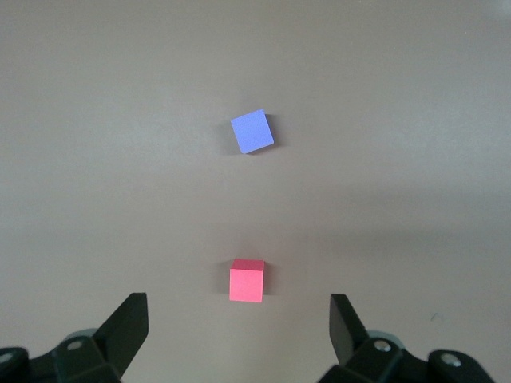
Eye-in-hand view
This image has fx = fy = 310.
Hey, how wide's the red cube seen at (247, 280)?
1. 11 centimetres
2. 6 centimetres
Answer: 2. 6 centimetres
Before I do anything, I need to know how wide the purple cube seen at (252, 131) is.
1. 6 centimetres
2. 9 centimetres
Answer: 1. 6 centimetres
What is the depth value of the red cube seen at (247, 280)?
1. 29 centimetres
2. 58 centimetres
3. 15 centimetres
Answer: 2. 58 centimetres
Give me the range from the camera to the purple cube seen at (252, 131).
1. 90 centimetres
2. 54 centimetres
Answer: 2. 54 centimetres
